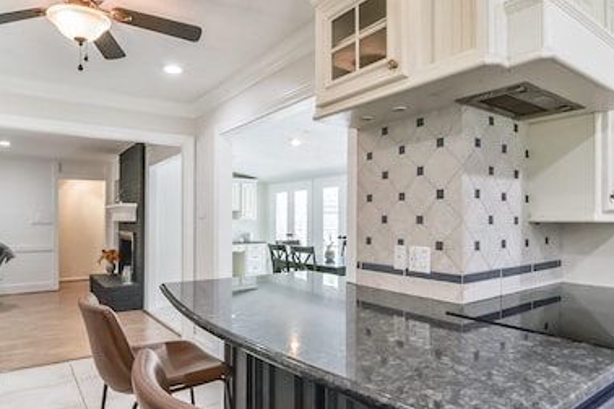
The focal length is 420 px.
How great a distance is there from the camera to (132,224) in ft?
20.6

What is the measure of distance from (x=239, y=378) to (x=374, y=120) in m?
1.22

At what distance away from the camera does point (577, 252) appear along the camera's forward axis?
206 cm

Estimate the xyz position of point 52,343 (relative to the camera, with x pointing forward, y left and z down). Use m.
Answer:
(4.15, 2.52, 1.38)

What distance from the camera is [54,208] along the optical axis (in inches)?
295

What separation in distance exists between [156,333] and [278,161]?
366 cm

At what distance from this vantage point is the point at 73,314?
17.9 ft

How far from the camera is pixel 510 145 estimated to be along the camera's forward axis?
186cm

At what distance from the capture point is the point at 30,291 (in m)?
7.12

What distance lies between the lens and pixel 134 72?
3.36 m

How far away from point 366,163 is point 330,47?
58 centimetres

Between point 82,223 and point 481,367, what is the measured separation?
365 inches

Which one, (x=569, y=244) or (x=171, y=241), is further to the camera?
(x=171, y=241)

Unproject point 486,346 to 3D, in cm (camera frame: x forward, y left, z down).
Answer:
(105, -45, 36)

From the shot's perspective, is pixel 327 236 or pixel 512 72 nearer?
pixel 512 72

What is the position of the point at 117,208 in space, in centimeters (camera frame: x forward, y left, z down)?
(688, 309, 8)

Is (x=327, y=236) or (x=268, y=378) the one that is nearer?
(x=268, y=378)

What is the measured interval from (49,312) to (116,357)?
502 centimetres

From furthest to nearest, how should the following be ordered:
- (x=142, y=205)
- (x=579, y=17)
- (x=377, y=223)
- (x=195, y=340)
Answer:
(x=142, y=205), (x=195, y=340), (x=377, y=223), (x=579, y=17)

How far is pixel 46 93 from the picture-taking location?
3.61 m

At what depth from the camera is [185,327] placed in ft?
14.3

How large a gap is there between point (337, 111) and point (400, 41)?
39 cm

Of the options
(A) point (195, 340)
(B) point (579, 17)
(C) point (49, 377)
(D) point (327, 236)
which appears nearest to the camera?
(B) point (579, 17)
